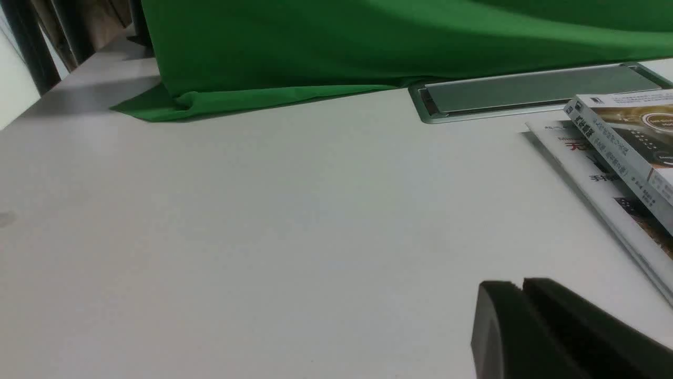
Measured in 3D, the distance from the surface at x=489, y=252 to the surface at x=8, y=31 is 0.822 m.
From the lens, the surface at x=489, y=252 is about 0.341 m away.
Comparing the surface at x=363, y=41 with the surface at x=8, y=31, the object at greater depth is the surface at x=8, y=31.
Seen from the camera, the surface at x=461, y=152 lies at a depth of 0.458 m.
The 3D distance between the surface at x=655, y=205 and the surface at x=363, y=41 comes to 0.358 m.
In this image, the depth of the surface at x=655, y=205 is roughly 0.339 m.
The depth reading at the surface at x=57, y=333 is 0.319 m.
